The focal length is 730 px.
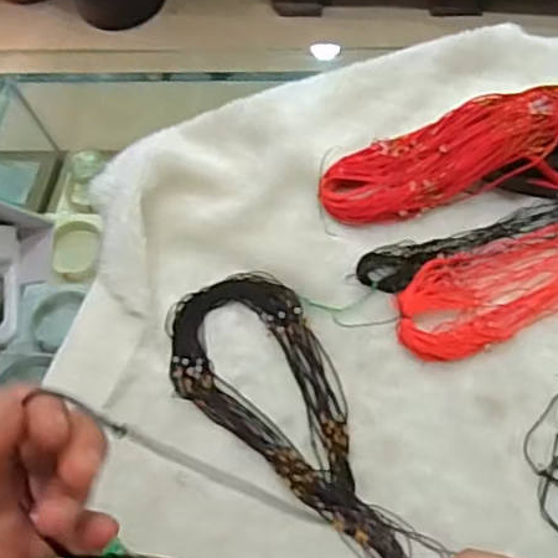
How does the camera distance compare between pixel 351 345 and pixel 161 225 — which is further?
pixel 161 225

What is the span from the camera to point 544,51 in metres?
0.648

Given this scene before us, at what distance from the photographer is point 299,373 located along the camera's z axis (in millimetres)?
557

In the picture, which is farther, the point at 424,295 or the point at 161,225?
the point at 161,225

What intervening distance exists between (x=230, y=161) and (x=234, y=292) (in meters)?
0.121

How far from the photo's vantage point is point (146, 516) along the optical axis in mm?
529

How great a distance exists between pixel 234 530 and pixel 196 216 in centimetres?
24.7

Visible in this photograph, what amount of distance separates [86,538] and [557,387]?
1.148 ft

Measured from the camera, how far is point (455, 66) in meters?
0.648

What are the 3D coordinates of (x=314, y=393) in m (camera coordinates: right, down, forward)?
(0.028, 0.083, 0.548)

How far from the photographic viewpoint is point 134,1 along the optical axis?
202.4 centimetres

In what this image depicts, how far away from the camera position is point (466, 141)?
1.896 ft

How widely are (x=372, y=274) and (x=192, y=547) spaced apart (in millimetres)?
228

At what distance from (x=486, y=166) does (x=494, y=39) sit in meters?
0.158

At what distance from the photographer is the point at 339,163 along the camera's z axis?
609 millimetres

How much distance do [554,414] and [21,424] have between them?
1.203ft

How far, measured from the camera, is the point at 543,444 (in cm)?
50.1

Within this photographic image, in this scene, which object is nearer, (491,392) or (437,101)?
(491,392)

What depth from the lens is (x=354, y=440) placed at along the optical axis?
0.529 meters

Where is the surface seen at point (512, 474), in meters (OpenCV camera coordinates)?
(0.161, 0.134, 0.499)

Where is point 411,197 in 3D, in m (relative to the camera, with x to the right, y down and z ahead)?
(0.109, -0.067, 0.588)
